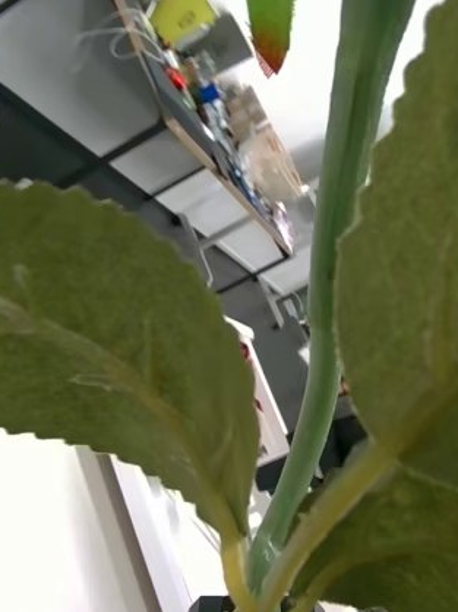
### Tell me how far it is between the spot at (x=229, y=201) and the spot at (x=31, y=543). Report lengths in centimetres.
360.2 cm.

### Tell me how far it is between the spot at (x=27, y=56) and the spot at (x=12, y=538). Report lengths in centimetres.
231.3 cm.

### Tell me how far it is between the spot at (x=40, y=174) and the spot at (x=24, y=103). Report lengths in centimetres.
41.4 cm.

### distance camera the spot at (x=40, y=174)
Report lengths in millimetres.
2426 mm.

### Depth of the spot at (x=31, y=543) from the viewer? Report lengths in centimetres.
40.7 cm.

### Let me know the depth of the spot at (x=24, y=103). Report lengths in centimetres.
260.1 cm.

